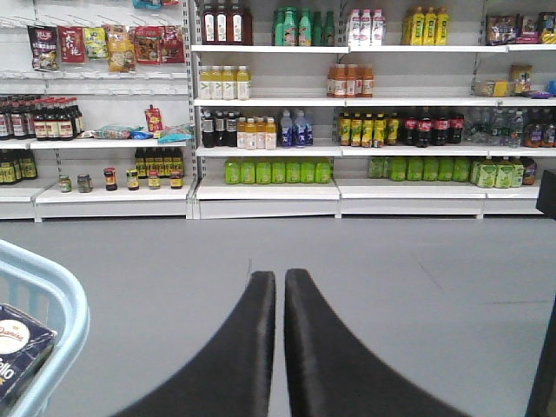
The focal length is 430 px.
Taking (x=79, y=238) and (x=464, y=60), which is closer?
(x=79, y=238)

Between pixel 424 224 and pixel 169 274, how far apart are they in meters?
1.506

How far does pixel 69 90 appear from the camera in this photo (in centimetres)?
272.1

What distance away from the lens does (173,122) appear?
9.277 feet

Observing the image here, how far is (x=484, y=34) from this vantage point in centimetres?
267.9

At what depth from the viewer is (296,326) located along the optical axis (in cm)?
8.8

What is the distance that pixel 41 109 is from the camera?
254.3cm

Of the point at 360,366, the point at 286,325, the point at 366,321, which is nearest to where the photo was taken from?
the point at 360,366

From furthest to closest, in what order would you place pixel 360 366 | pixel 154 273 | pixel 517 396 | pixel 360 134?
pixel 360 134 > pixel 154 273 > pixel 517 396 > pixel 360 366

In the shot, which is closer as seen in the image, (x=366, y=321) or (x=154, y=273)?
(x=366, y=321)

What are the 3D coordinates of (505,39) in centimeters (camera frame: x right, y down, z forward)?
(139.8, -94.0, 262.9)

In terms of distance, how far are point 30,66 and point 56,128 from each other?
495mm

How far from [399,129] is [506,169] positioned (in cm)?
69.1

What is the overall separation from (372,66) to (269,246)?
1.327 m

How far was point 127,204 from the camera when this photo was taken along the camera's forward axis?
2579 mm

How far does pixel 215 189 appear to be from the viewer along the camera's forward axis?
8.818 feet

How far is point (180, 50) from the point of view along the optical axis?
266.3 cm

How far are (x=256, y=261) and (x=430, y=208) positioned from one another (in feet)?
3.887

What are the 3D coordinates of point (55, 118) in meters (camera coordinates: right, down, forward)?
(-1.279, -0.439, 2.524)

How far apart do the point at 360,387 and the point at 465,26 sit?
3056 millimetres

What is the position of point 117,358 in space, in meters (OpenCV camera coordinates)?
(-0.539, 0.565, 1.486)

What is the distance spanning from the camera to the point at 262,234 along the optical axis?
2450mm

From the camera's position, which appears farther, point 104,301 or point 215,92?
point 215,92
